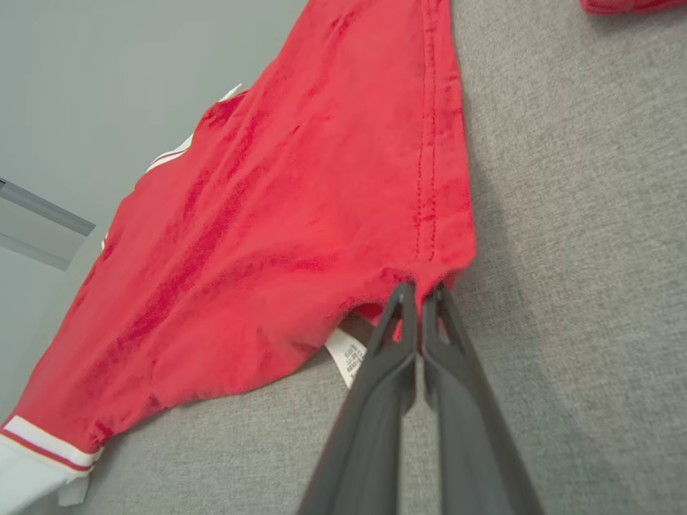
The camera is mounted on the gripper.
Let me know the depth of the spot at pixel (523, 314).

11.8 centimeters

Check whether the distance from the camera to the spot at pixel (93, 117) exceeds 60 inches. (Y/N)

N

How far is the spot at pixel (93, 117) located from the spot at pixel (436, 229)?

83.7 centimeters

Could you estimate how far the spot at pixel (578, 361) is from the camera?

10.3 centimeters

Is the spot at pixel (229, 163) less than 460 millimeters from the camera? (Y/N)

Y

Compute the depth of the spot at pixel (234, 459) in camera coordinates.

18.1 centimeters

